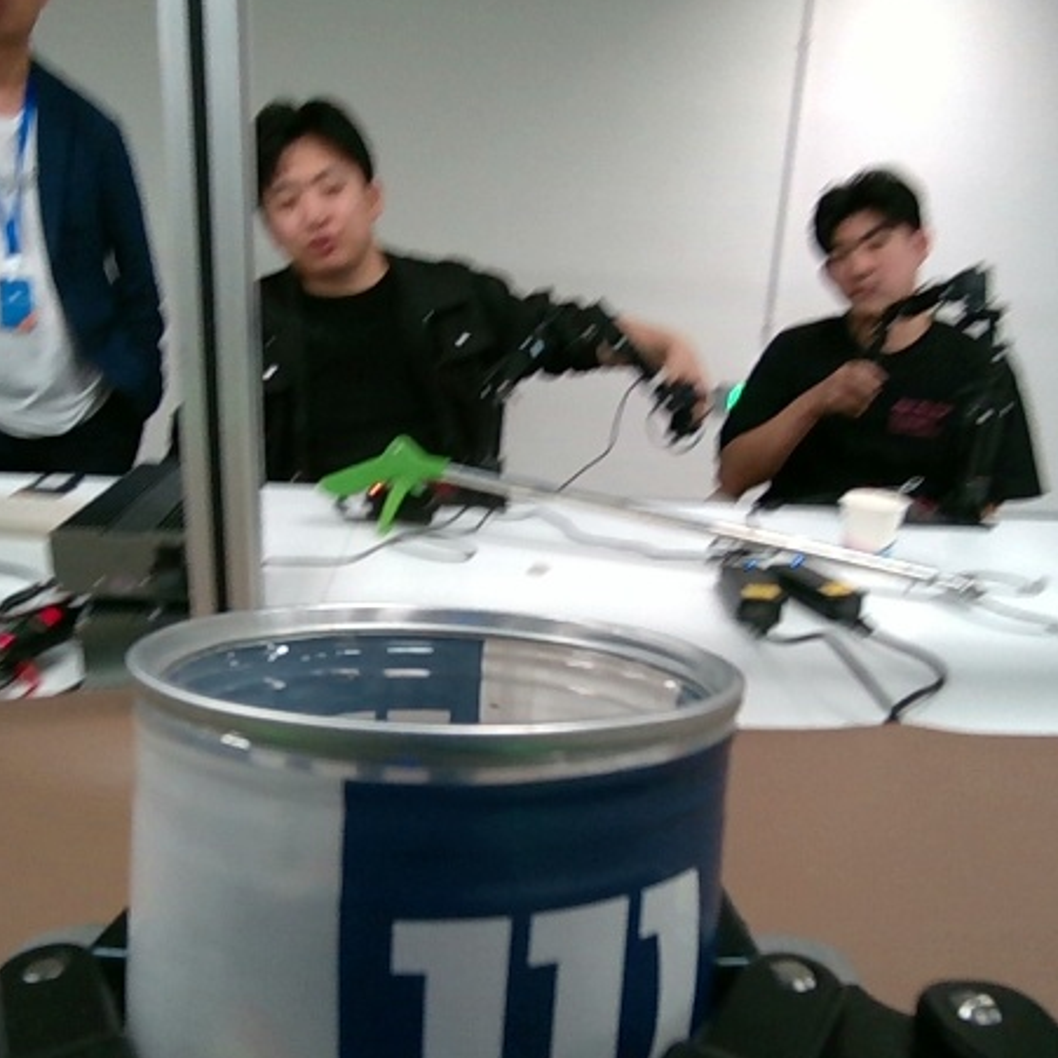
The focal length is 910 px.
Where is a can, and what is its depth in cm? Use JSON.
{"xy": [428, 852], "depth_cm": 9.5}
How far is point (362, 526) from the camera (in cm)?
114.0
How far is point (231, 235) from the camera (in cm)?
53.1
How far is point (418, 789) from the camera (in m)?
0.094
